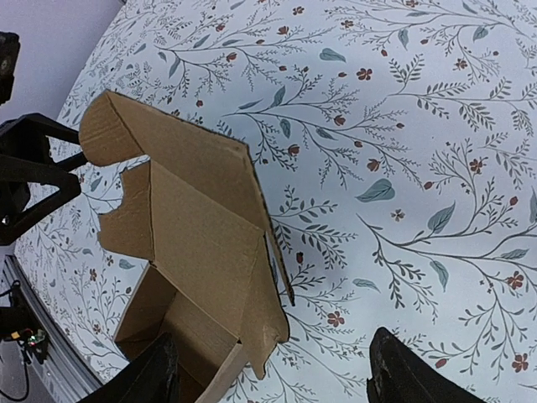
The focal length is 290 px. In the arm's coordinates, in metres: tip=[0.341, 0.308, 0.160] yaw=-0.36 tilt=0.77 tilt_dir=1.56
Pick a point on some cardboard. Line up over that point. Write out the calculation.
Cardboard: pixel (190, 216)
Spot straight below the gripper: (294, 333)
Offset right in the image ≈ -0.067 m
Offset up in the image ≈ 0.064 m
Image right, in the arm's axes = (cos(yaw), sin(yaw)) = (cos(-0.36), sin(-0.36)) = (0.936, -0.352)
Image up, in the arm's axes = (-sin(yaw), cos(yaw)) = (0.352, 0.936)
Move = offset right × image right + offset up × image up = -0.067 × (0.936, -0.352) + 0.064 × (0.352, 0.936) = (-0.040, 0.083) m
Goal = tip + move = (0.341, 0.308) + (-0.040, 0.083) = (0.301, 0.391) m
Length of the move = √((-0.040)² + 0.083²) = 0.092 m
Lined up before moving (within 0.02 m)? 0.092 ≥ 0.02, so no
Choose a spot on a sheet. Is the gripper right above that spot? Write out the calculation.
Sheet: pixel (384, 115)
Spot straight below the gripper: (294, 333)
Offset right in the image ≈ 0.068 m
Offset up in the image ≈ 0.168 m
Image right, in the arm's axes = (cos(yaw), sin(yaw)) = (cos(-0.36), sin(-0.36)) = (0.936, -0.352)
Image up, in the arm's axes = (-sin(yaw), cos(yaw)) = (0.352, 0.936)
Move = offset right × image right + offset up × image up = 0.068 × (0.936, -0.352) + 0.168 × (0.352, 0.936) = (0.123, 0.133) m
Goal = tip + move = (0.341, 0.308) + (0.123, 0.133) = (0.464, 0.441) m
Length of the move = √(0.123² + 0.133²) = 0.181 m
Lined up (within 0.02 m)? 0.181 ≥ 0.02, so no
